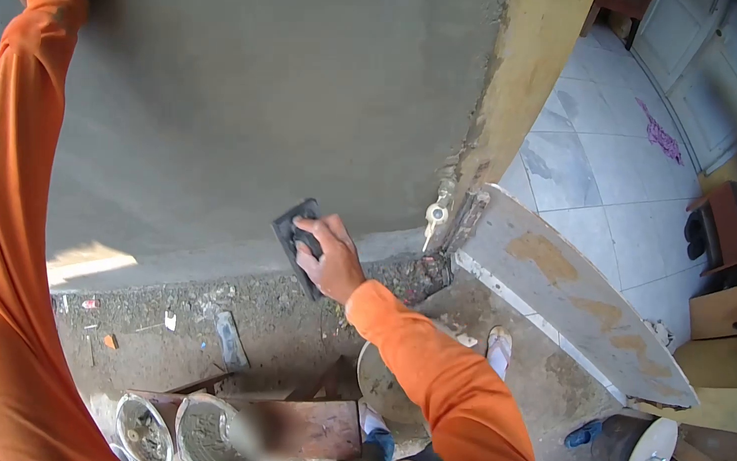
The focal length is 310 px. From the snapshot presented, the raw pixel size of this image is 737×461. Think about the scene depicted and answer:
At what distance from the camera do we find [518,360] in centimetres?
103.5

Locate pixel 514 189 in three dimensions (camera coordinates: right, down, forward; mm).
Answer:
(616, -176, 1185)

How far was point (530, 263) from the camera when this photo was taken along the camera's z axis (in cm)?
79.1

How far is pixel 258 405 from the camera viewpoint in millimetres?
687

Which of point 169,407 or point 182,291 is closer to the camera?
point 169,407

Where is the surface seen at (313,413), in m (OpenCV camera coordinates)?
(-0.130, 0.460, 0.664)

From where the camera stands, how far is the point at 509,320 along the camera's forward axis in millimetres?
1064

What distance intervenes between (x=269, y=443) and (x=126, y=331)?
54.60 inches

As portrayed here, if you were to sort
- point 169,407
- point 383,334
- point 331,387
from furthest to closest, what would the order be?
point 331,387, point 169,407, point 383,334

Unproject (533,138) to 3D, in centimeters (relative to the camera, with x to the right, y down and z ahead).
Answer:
(78.5, -43.9, 125.5)

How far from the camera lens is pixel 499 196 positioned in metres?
0.664

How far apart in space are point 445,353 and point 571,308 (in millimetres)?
691

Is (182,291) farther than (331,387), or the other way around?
(182,291)

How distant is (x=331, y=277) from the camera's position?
393mm

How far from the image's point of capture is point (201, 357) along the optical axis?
1294 mm

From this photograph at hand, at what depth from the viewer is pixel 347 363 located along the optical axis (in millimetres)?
1205

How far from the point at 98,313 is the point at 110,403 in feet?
2.054

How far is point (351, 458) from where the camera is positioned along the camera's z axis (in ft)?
2.041

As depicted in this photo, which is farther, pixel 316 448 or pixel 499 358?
pixel 499 358

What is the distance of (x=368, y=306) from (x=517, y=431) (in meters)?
0.241

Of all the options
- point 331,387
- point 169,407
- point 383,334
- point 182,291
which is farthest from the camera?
point 182,291

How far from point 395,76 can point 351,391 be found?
4.117ft

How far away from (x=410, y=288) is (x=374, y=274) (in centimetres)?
17.4
